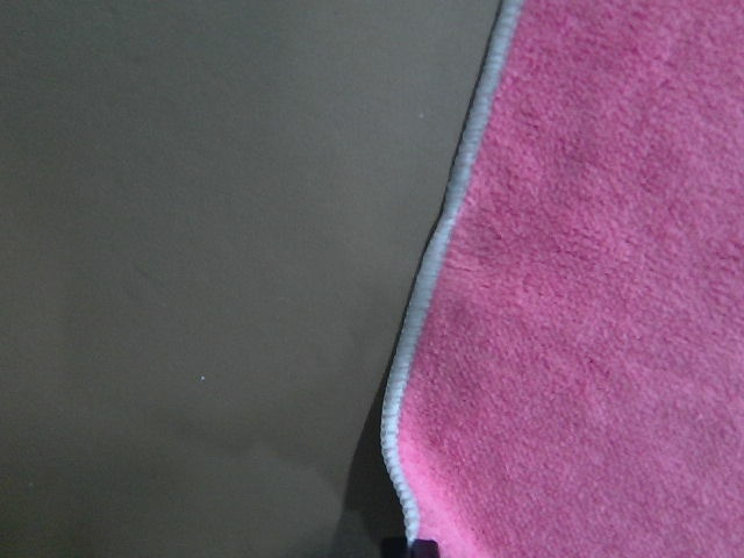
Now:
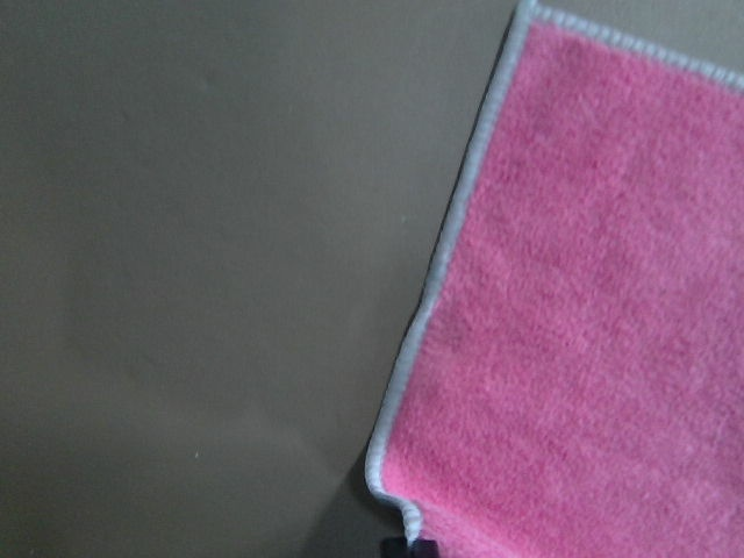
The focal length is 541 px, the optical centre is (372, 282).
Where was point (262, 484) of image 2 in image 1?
[278, 411]
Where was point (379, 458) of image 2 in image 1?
[401, 385]
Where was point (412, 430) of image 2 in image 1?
[437, 351]
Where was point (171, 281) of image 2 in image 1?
[174, 195]
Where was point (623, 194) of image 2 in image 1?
[668, 82]
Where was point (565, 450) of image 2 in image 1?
[608, 368]
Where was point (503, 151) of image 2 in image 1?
[532, 38]
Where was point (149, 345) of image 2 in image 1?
[153, 265]
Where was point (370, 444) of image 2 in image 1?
[391, 370]
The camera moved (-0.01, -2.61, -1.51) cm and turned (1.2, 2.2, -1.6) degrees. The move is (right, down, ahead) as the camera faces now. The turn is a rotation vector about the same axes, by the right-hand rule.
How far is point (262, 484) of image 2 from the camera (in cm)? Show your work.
Match in image 1: (278, 411)
Lens distortion: small
Corrected for the turn = (278, 411) rotated by (-1.2, -2.2, 1.6) degrees = (252, 421)
Parallax in y = 421 - 484 = -63 px
Pixels from centre = 421 - 282 = 139 px
Depth = (focal length * move down - pixels from centre * move ahead) / parallax = (541 * (-2.61) - 139 * (-1.51)) / (-63) = (-1412.01 - (-209.89)) / (-63) = -1202.12 / (-63) = 19.1 cm
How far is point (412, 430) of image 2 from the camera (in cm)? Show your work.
Match in image 1: (437, 351)
Lens distortion: small
Corrected for the turn = (437, 351) rotated by (-1.2, -2.2, 1.6) degrees = (414, 364)
Parallax in y = 364 - 430 = -66 px
Pixels from centre = 364 - 282 = 82 px
Depth = (focal length * move down - pixels from centre * move ahead) / parallax = (541 * (-2.61) - 82 * (-1.51)) / (-66) = (-1412.01 - (-123.82)) / (-66) = -1288.19 / (-66) = 19.5 cm
